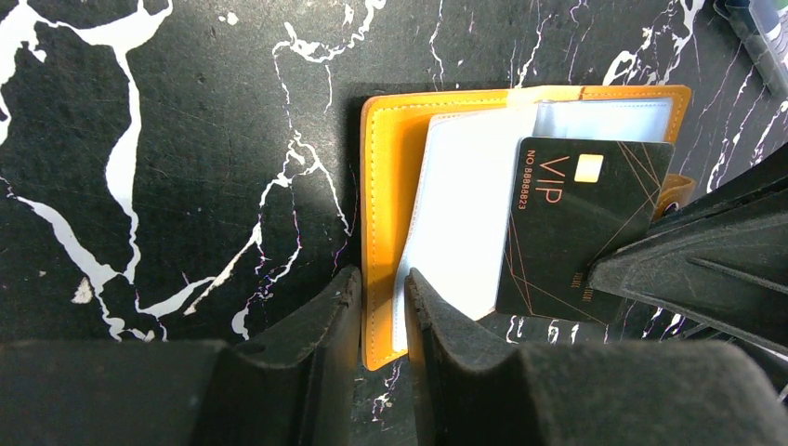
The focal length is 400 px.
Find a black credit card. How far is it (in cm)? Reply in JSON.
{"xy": [586, 181], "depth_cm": 15.6}
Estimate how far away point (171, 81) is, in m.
0.099
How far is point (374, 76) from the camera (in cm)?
12.4
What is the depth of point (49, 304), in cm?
10.6
